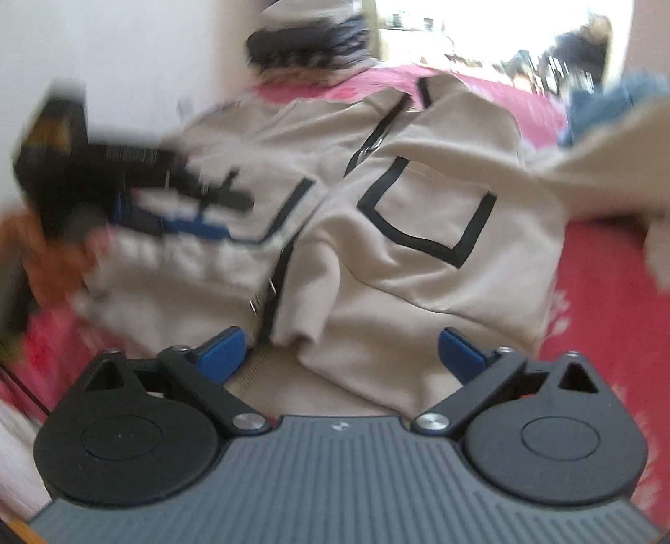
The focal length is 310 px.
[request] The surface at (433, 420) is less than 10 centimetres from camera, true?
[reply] yes
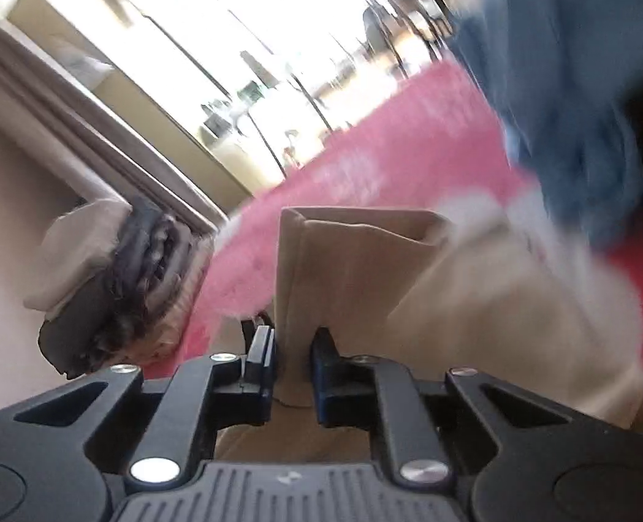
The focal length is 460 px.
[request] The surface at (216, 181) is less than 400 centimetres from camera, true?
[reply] yes
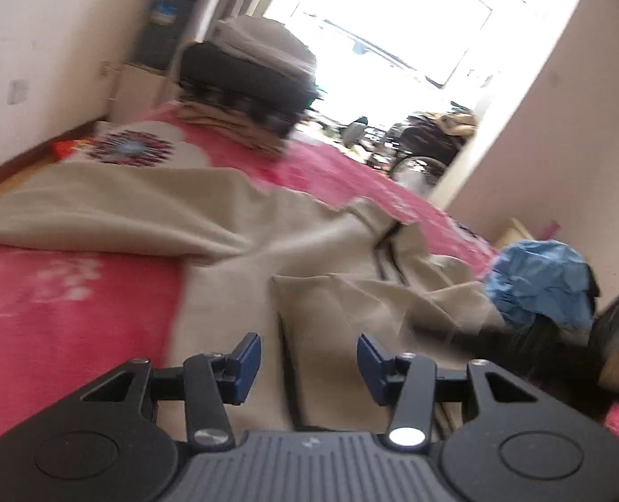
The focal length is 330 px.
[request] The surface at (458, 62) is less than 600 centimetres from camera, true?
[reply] yes
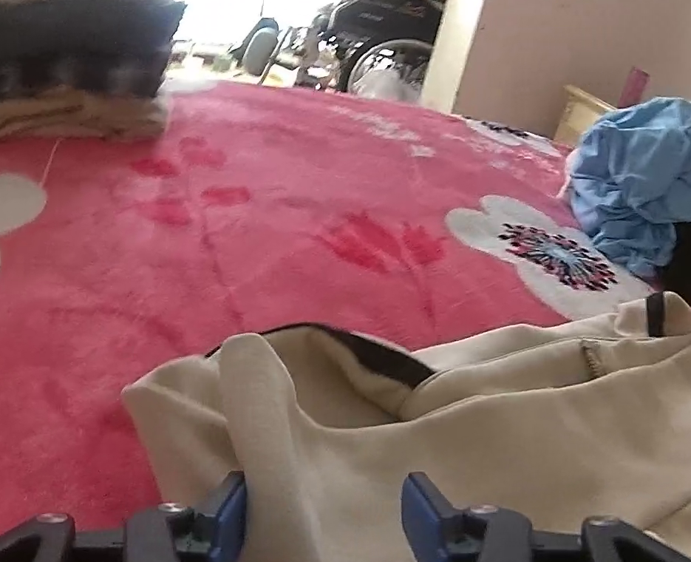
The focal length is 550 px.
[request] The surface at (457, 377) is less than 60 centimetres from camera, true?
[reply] yes
